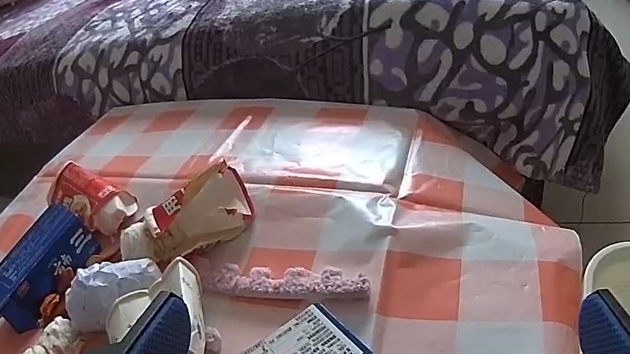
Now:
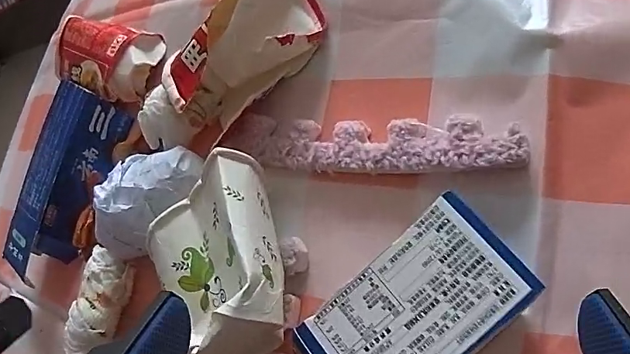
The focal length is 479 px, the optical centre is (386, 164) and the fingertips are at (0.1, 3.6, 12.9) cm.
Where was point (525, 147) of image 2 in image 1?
[367, 284]
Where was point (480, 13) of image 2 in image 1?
[351, 216]
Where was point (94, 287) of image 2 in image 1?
[52, 340]
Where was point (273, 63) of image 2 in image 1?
[218, 228]
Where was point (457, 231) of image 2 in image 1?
[320, 322]
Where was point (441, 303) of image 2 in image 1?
out of view
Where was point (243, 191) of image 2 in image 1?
[191, 286]
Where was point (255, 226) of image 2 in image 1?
[195, 308]
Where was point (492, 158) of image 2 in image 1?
[346, 288]
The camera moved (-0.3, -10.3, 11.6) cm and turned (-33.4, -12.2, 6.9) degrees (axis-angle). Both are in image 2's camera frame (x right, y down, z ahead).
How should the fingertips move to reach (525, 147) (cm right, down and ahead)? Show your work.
Same point in image 1: (367, 284)
Lens distortion: small
Without the rotation = (367, 284) rotated by (33.4, 12.2, -6.9) degrees = (471, -10)
Parallax in y = -10 - 147 = -157 px
Pixels from centre = -10 - 164 = -174 px
Depth = (focal length * move down - pixels from centre * move ahead) / parallax = (479 * (-10.3) - (-174) * 11.6) / (-157) = (-4933.7 - (-2018.4)) / (-157) = -2915.3 / (-157) = 18.6 cm
Right of the camera = (x - centre x) * depth / focal length = (525 - 386) * 18.6 / 479 = 5.4 cm
Down from the camera = (y - centre y) * depth / focal length = (147 - 164) * 18.6 / 479 = -0.7 cm
Offset = (right, down, depth) - fingertips = (5.4, -0.7, 18.6) - (0.1, 3.6, 12.9) = (5.3, -4.3, 5.7) cm
Would the fingertips close on that exact spot? no
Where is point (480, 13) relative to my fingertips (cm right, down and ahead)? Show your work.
Same point in image 1: (351, 216)
Lens distortion: too large to triangulate
Depth ≈ 22.4 cm
Right of the camera ≈ 4.6 cm
Down from the camera ≈ -7.4 cm
Offset = (right, down, depth) - fingertips = (4.6, -7.4, 22.4) - (0.1, 3.6, 12.9) = (4.5, -11.0, 9.5) cm
Would the fingertips close on that exact spot? no
